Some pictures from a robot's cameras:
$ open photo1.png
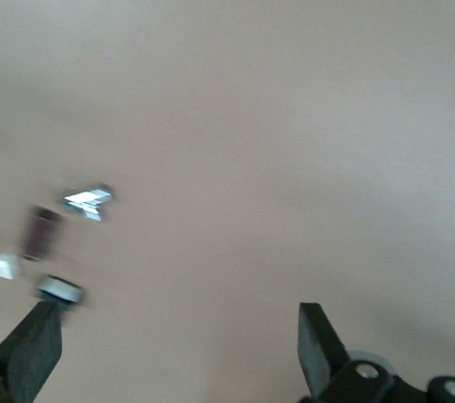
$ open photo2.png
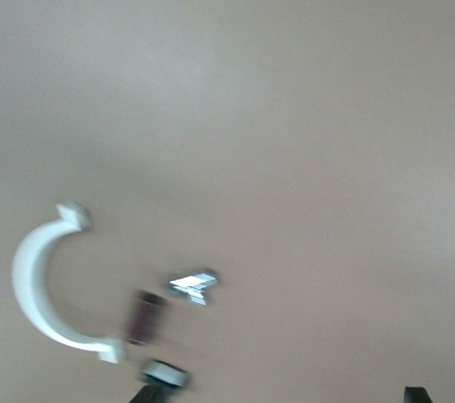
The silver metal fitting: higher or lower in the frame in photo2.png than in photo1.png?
lower
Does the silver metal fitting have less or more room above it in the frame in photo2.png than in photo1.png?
more
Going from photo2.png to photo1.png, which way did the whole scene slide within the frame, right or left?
left
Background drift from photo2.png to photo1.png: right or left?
left
